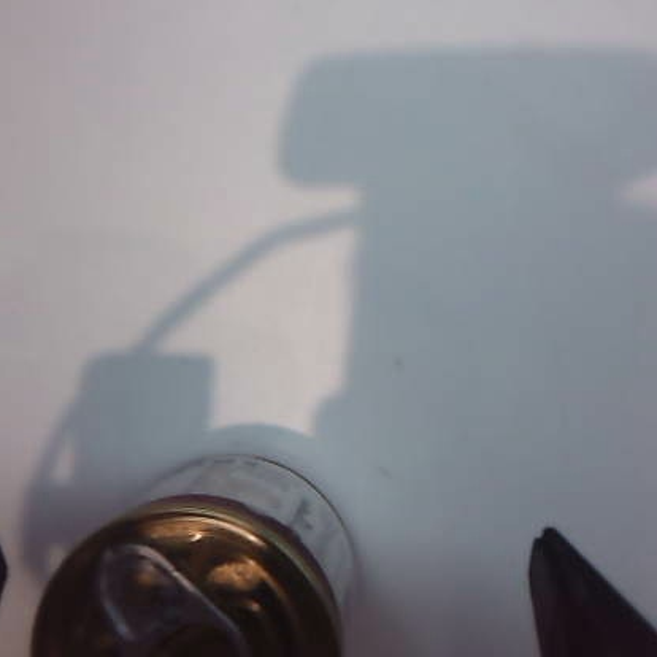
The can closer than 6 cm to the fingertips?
Yes
